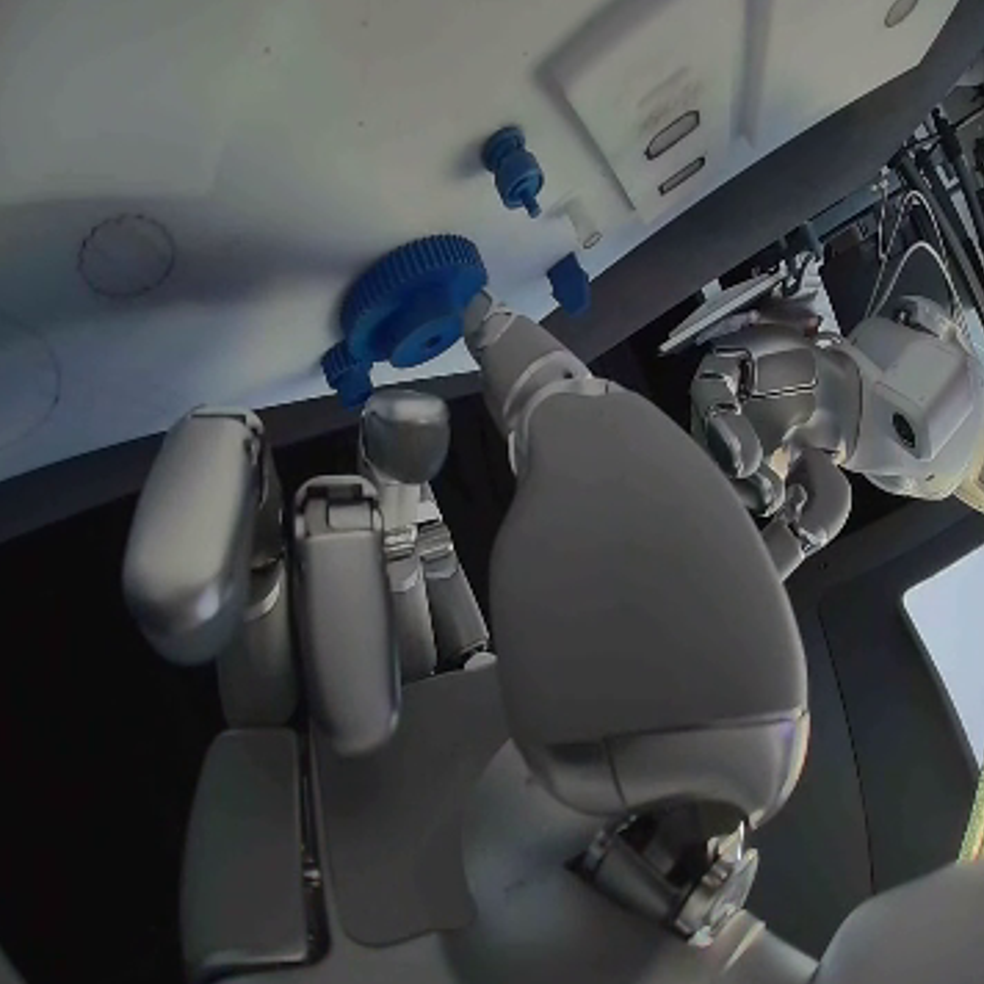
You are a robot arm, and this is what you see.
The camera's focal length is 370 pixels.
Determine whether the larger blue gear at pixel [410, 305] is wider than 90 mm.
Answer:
No.
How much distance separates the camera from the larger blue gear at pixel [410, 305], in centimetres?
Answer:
Close to 12.5 cm.
